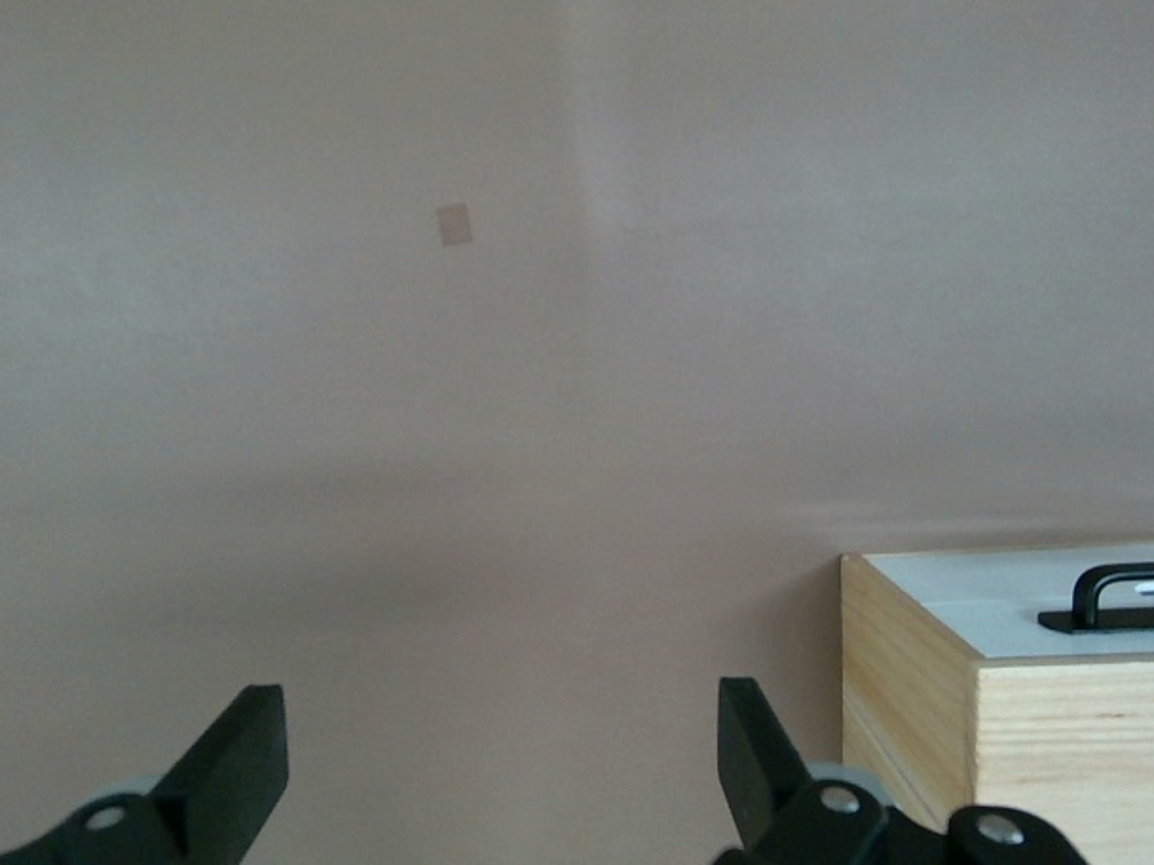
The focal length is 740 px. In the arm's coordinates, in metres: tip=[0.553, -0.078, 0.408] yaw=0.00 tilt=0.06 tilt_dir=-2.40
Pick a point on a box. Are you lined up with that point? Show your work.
Box: pixel (974, 704)
Spot straight below the gripper: (563, 429)
Gap right in the image ≈ 0.218 m
Gap up in the image ≈ -0.118 m
Image right, in the arm's axes = (cos(yaw), sin(yaw)) = (cos(0.00), sin(0.00)) = (1.000, 0.000)
Image up, in the arm's axes = (-sin(yaw), cos(yaw)) = (0.000, 1.000)
Move = gap right · image right + gap up · image up = 0.218 · (1.000, 0.000) + (-0.118) · (0.000, 1.000) = (0.218, -0.118) m
Target = tip + move = (0.553, -0.078) + (0.218, -0.118) = (0.771, -0.196) m
Distance to move = √(0.218² + (-0.118)²) = 0.248 m
Lined up (within 0.02 m)? 0.248 ≥ 0.02, so no
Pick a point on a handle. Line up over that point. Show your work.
Handle: pixel (1084, 617)
Spot straight below the gripper: (563, 429)
Gap right in the image ≈ 0.298 m
Gap up in the image ≈ -0.087 m
Image right, in the arm's axes = (cos(yaw), sin(yaw)) = (cos(0.00), sin(0.00)) = (1.000, 0.000)
Image up, in the arm's axes = (-sin(yaw), cos(yaw)) = (0.000, 1.000)
Move = gap right · image right + gap up · image up = 0.298 · (1.000, 0.000) + (-0.087) · (0.000, 1.000) = (0.298, -0.087) m
Target = tip + move = (0.553, -0.078) + (0.298, -0.087) = (0.851, -0.165) m
Distance to move = √(0.298² + (-0.087)²) = 0.310 m
Lined up before the move (within 0.02 m)? 0.310 ≥ 0.02, so no
